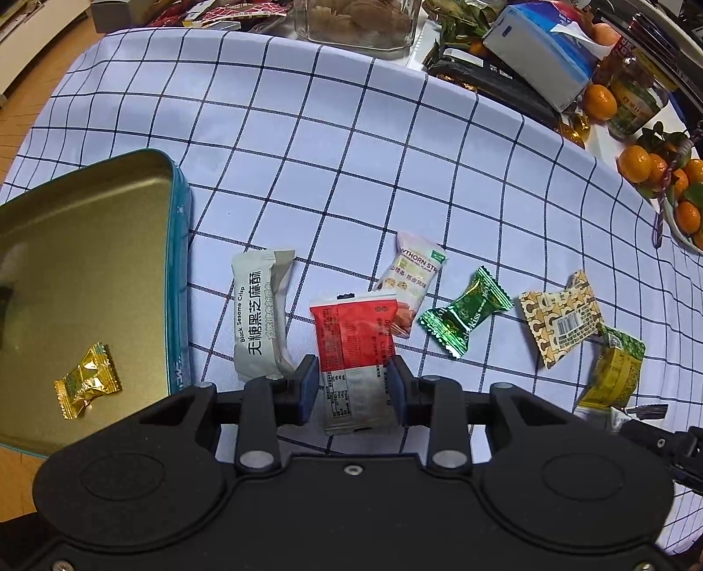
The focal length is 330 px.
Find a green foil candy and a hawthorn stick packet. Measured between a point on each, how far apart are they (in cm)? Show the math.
Green foil candy: pixel (466, 314), depth ≈ 18.3 cm
Hawthorn stick packet: pixel (413, 281), depth ≈ 19.0 cm
Difference in the image plane ≈ 3.6 cm
Depth difference = 19.0 − 18.3 = 0.7 cm
Total distance = √(difference in the image plane² + depth difference²) = √(3.6² + 0.7²) = 3.7 cm
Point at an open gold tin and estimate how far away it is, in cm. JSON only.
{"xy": [79, 272], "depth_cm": 18.4}
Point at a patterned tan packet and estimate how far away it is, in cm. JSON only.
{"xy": [560, 316], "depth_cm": 18.5}
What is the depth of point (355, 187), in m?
0.220
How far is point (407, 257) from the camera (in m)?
0.194
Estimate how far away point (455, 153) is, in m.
0.227
